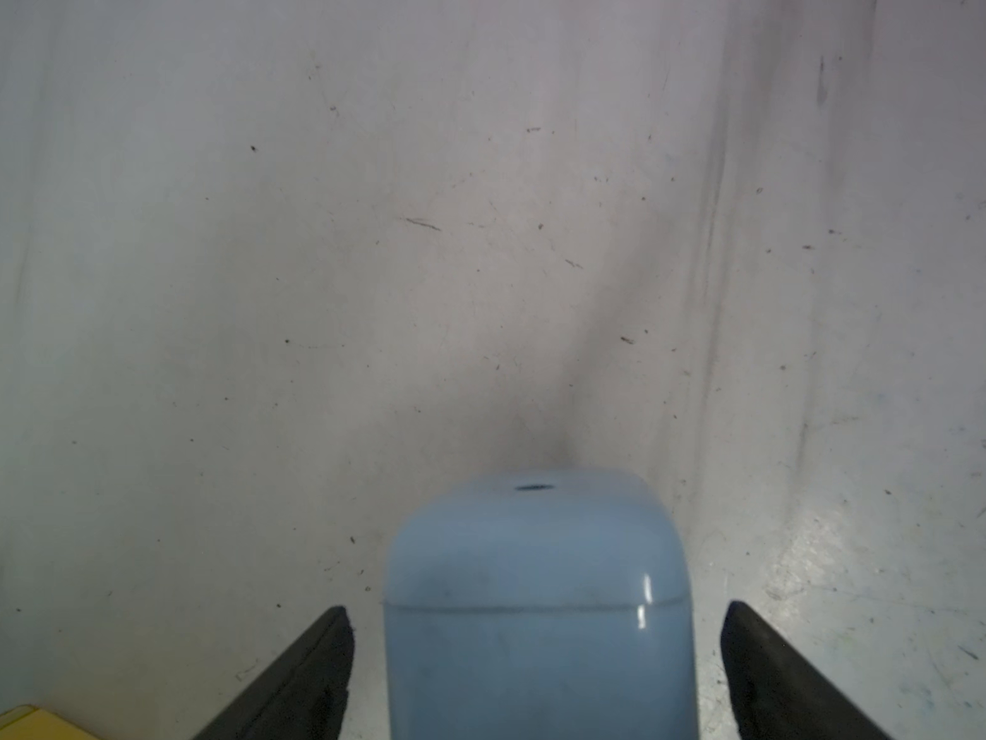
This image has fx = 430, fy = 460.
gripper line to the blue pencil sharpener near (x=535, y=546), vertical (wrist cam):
Up 1.5 in
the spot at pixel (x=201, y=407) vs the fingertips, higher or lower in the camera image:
Higher
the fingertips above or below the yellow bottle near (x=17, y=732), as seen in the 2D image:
Above
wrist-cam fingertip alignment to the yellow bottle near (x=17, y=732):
Left 6.8 in and down 3.1 in
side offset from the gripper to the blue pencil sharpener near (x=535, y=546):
Right 0.1 in
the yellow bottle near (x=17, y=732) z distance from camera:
5.7 in
